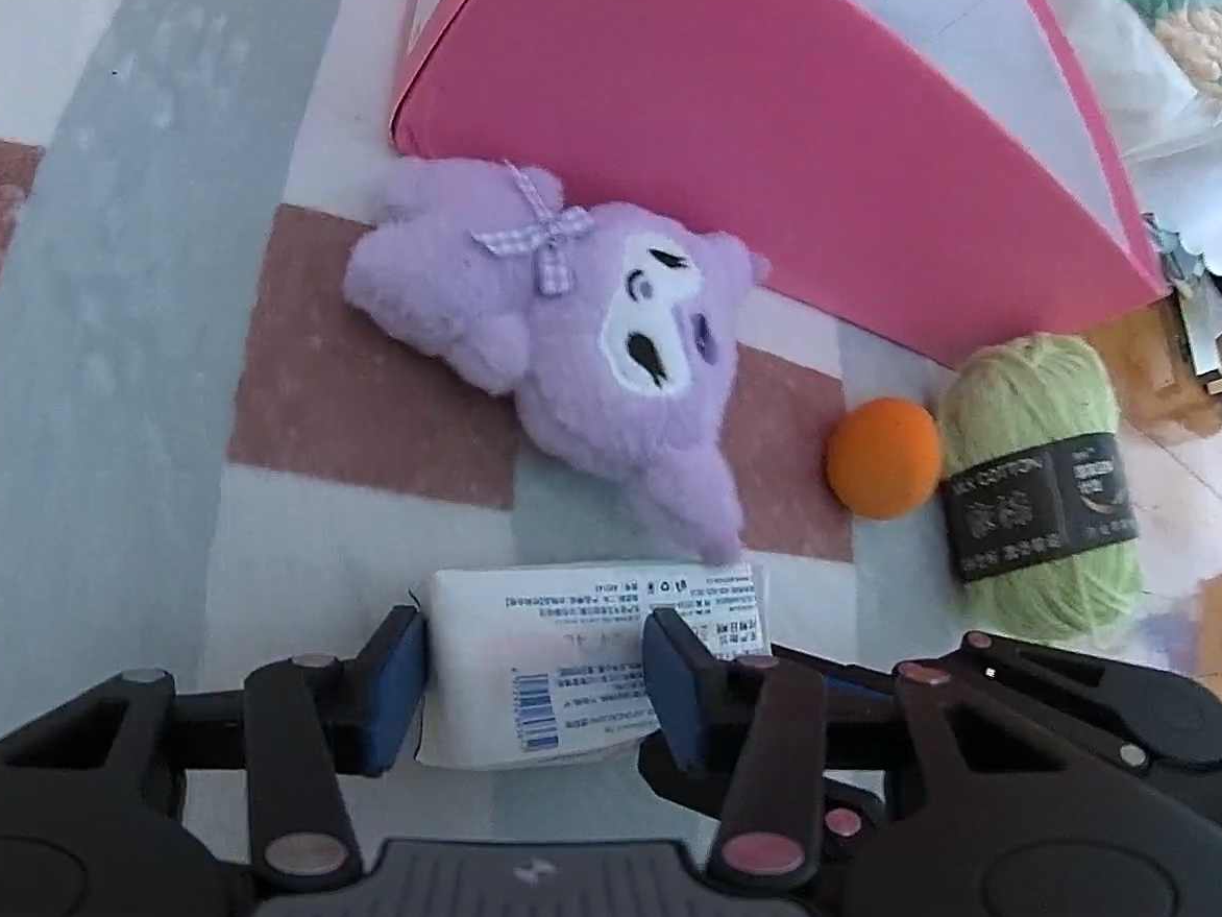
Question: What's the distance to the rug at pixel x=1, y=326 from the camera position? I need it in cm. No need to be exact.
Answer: 14 cm

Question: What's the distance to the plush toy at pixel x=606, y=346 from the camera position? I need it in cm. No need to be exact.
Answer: 18 cm

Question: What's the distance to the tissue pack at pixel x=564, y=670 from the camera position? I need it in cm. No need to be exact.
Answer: 15 cm

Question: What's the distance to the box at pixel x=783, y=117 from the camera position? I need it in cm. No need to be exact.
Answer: 18 cm

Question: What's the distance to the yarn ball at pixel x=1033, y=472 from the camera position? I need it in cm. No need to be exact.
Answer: 24 cm

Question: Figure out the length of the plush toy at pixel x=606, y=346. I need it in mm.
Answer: 104 mm

